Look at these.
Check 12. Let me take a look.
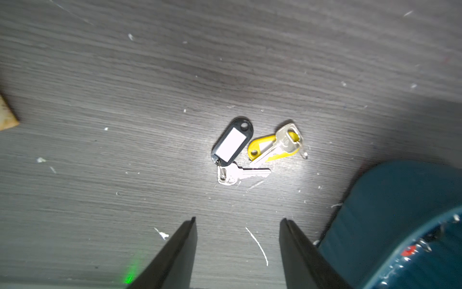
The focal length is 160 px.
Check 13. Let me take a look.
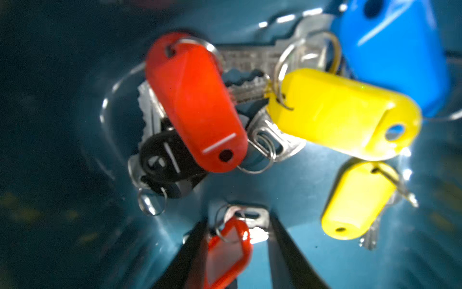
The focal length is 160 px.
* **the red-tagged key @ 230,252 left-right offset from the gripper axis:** 2 millimetres to the left
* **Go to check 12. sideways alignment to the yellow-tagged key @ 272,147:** 35 millimetres to the right
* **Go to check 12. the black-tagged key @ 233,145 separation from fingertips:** 68 millimetres
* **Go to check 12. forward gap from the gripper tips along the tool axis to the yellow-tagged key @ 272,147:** 66 millimetres
